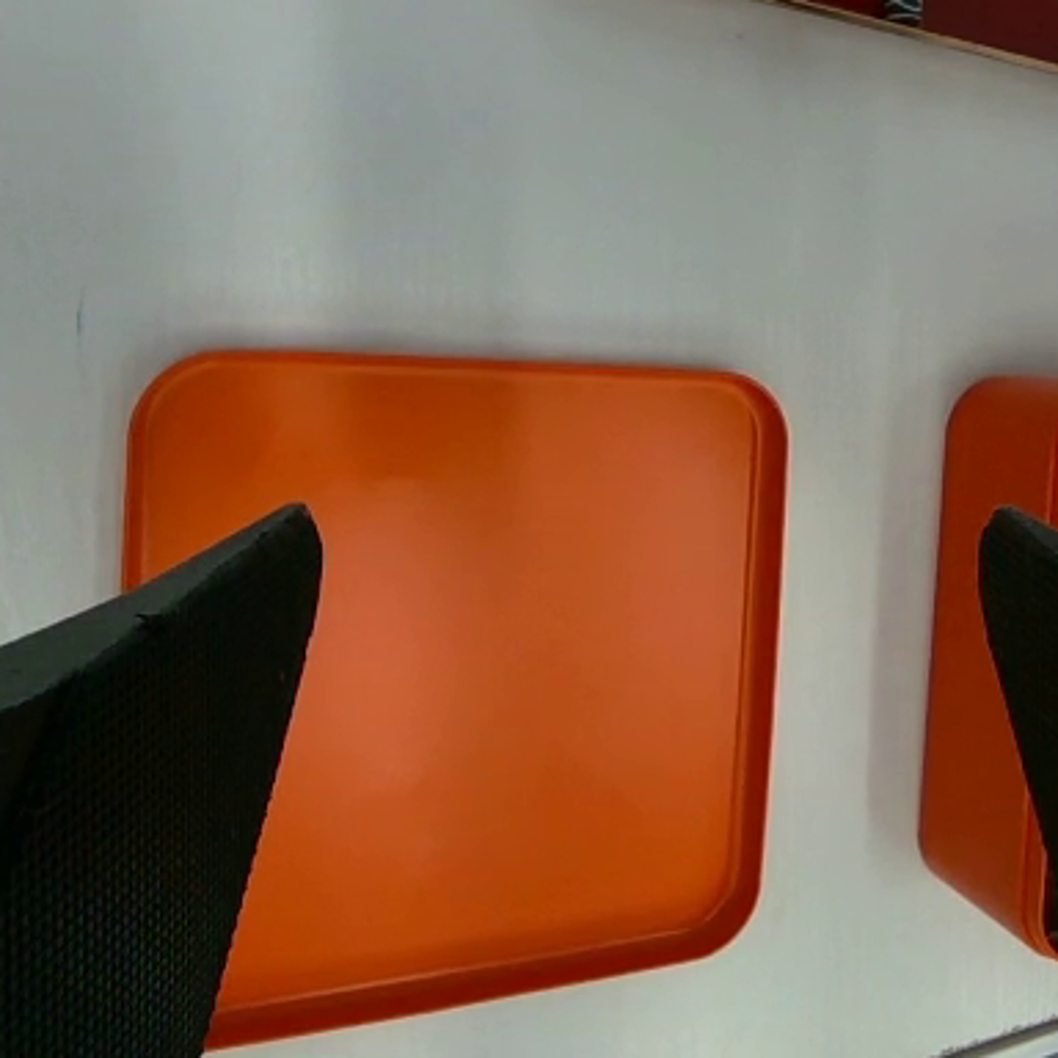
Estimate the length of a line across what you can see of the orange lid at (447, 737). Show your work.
Real size ≈ 18.7 cm
Endpoints: (439, 1006), (460, 361)
Size in the image = √((460 - 439)² + (1006 - 361)²) = 645 px
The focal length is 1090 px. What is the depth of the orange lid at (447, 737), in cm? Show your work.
Depth = focal length · real size / size in the image = 1090 · 18.7 / 645 = 31.6 cm
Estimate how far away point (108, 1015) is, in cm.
9.3
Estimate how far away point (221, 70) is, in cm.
27.6
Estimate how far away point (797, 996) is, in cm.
36.5
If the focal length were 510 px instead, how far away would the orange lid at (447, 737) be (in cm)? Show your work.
Depth = focal length · real size / size in the image = 510 · 18.7 / 645 = 14.8 cm
